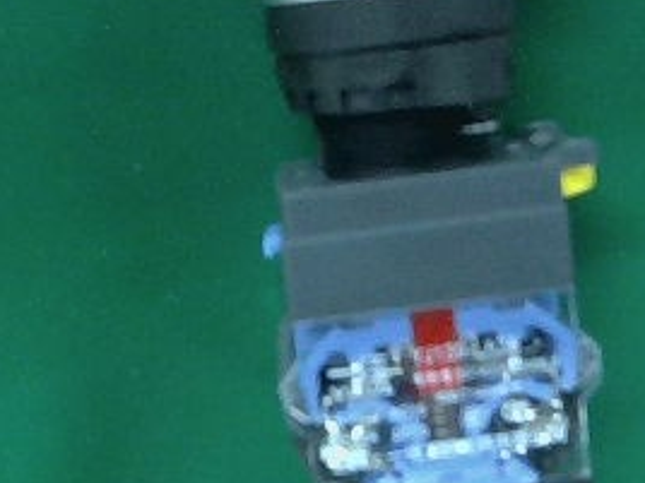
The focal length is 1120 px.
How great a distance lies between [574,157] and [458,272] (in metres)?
0.03

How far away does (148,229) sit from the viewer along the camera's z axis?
0.482 feet

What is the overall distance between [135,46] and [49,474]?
0.06m

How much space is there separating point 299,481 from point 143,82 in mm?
58

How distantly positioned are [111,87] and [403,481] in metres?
0.06

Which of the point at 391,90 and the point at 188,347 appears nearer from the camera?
the point at 391,90

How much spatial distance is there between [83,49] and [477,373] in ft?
0.21

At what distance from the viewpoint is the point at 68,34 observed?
14.2 centimetres

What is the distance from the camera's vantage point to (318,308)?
0.423 feet

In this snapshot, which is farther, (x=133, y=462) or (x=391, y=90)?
(x=133, y=462)

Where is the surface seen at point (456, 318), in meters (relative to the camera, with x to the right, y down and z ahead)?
(0.016, 0.009, 0.133)

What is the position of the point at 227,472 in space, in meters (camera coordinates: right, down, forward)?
(-0.013, 0.031, 0.153)

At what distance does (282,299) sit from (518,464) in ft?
0.12

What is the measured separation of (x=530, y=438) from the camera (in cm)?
13.5

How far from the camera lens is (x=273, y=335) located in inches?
5.93

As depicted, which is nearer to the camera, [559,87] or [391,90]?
[391,90]

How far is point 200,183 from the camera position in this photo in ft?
0.48

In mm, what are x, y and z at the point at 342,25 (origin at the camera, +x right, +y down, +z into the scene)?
(2, -24, 125)

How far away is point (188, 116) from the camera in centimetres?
14.5

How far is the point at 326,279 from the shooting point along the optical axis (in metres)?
0.13

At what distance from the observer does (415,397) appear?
134 millimetres
